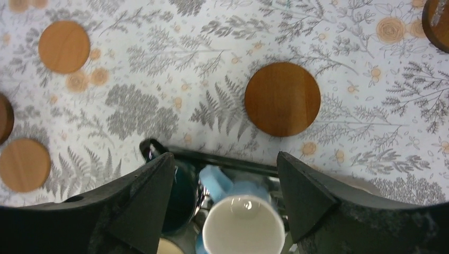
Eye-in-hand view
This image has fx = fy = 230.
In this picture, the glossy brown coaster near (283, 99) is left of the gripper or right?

right

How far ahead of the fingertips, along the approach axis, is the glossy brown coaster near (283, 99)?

166 mm

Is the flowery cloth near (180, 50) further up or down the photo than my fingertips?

up

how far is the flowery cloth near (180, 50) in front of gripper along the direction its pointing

247 mm

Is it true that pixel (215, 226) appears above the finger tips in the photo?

no

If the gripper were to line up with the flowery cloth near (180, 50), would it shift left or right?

left

